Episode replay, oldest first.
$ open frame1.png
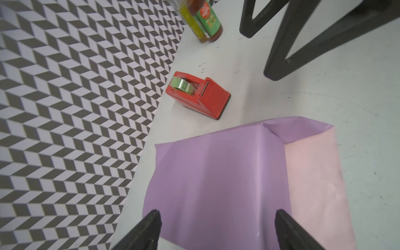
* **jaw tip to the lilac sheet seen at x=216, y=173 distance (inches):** 2.9
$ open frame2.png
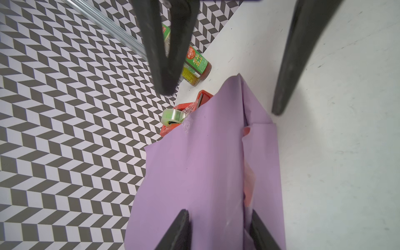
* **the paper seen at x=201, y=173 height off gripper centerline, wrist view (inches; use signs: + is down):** -0.5
